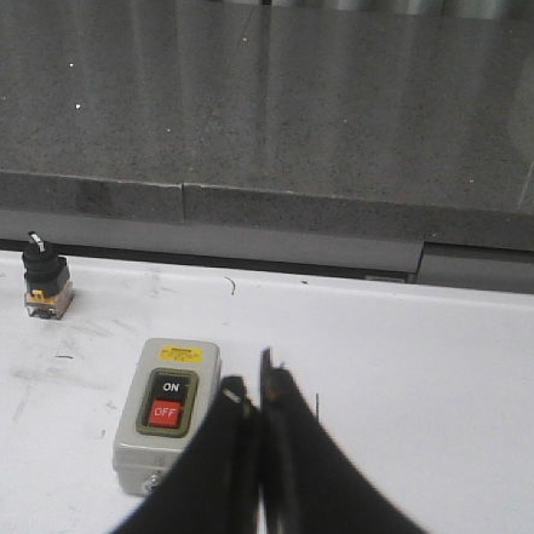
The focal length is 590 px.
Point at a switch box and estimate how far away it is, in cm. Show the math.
Pixel: (176, 378)
Edges: (137, 495), (189, 341)
Apparent size = √((189 − 137)² + (495 − 341)²) = 163 px
Physical size ≈ 10.6 cm
Depth = focal length × physical size / apparent size = 590 × 10.6 / 163 = 38.4 cm
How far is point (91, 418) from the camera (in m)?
0.436
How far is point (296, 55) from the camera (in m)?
0.818
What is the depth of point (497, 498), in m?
0.396
